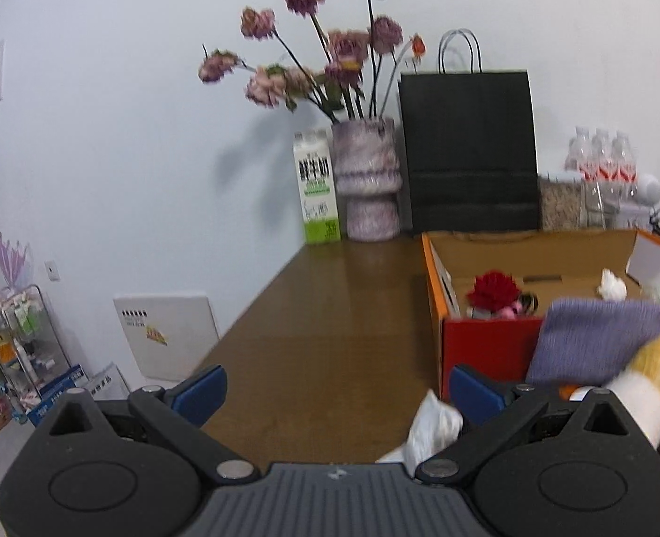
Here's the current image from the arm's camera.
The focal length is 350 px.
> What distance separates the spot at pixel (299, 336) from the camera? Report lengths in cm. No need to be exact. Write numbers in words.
thirty-seven centimetres
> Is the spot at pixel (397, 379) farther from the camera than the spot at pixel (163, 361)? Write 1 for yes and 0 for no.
0
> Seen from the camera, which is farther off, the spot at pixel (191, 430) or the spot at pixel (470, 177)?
the spot at pixel (470, 177)
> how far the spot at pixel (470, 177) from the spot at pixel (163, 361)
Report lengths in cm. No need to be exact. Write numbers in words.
one hundred ten centimetres
